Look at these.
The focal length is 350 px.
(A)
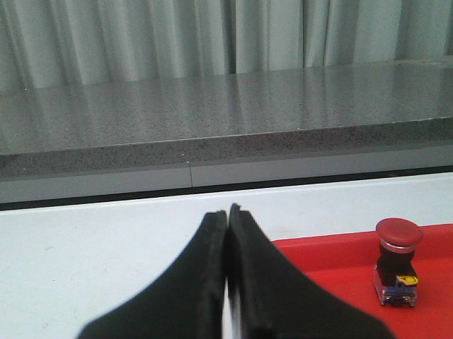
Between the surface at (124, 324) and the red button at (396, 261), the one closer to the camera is the surface at (124, 324).
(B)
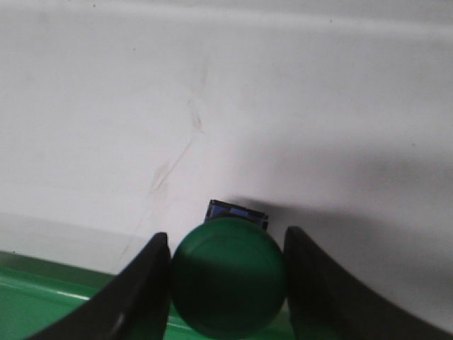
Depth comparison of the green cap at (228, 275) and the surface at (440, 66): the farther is the surface at (440, 66).
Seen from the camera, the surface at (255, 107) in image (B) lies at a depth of 208 mm.
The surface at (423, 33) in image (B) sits 197 mm from the camera.
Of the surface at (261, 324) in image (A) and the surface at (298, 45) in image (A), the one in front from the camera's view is the surface at (261, 324) in image (A).
